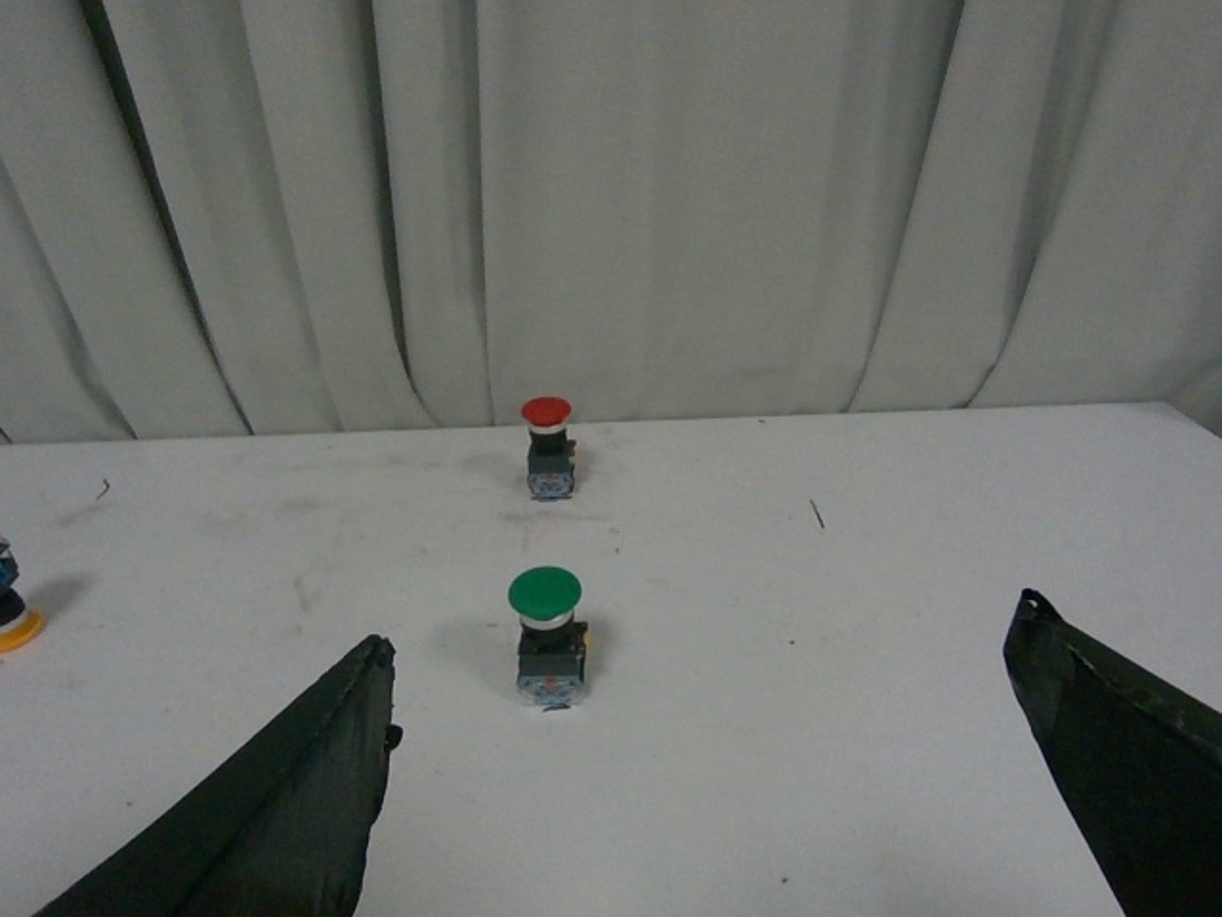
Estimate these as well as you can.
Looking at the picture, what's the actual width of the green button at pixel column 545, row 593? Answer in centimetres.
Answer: 3.6 centimetres
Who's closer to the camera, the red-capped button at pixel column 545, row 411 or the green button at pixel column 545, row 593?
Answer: The green button is in front.
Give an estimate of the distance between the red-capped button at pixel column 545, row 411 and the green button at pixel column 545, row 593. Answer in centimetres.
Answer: Roughly 21.1 centimetres in a straight line.
